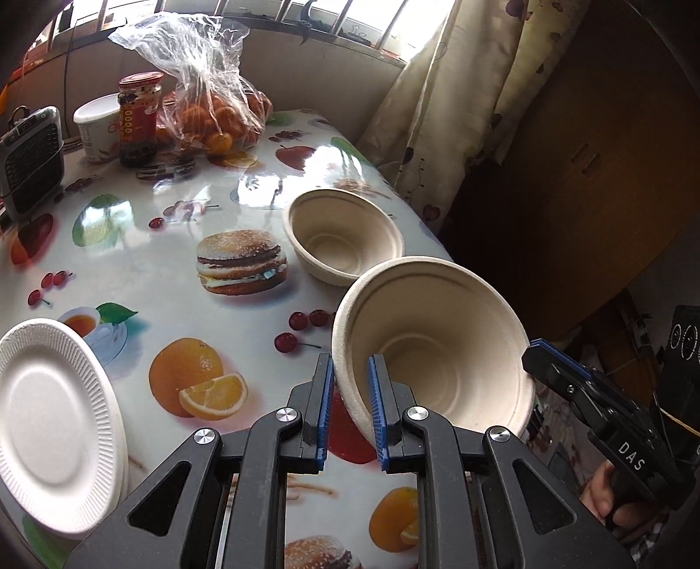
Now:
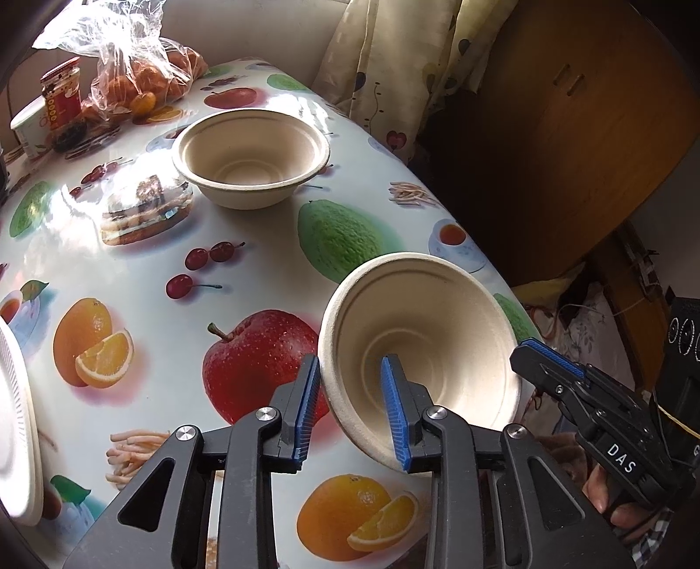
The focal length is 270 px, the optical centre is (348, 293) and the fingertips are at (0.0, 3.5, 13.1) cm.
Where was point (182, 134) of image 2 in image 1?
[288, 204]
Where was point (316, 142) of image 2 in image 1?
[393, 235]
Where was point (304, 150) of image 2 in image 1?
[382, 240]
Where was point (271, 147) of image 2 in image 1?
[353, 228]
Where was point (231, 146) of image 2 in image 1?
[321, 221]
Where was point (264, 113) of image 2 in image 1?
[350, 196]
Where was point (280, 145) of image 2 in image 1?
[361, 228]
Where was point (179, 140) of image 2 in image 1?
[287, 211]
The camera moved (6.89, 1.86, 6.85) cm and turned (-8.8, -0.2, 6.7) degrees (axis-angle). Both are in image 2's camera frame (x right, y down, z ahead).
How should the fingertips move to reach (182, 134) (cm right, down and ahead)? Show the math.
Same point in image 1: (288, 204)
Lens distortion: too large to triangulate
Estimated depth ~ 16.4 cm
Right of the camera ~ -13.8 cm
Down from the camera ~ -13.3 cm
Offset = (right, down, depth) - fingertips = (-13.8, -13.3, 16.4) - (0.0, 3.5, 13.1) = (-13.8, -16.8, 3.3) cm
If I closed now, would that point be between the fingertips? no
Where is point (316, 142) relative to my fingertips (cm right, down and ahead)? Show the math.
Same point in image 1: (393, 235)
Lens distortion: too large to triangulate
Estimated depth ~ 21.1 cm
Right of the camera ~ -2.8 cm
Down from the camera ~ -13.4 cm
Offset = (right, down, depth) - fingertips = (-2.8, -13.4, 21.1) - (0.0, 3.5, 13.1) = (-2.8, -16.9, 8.0) cm
If I closed now, would that point be between the fingertips? no
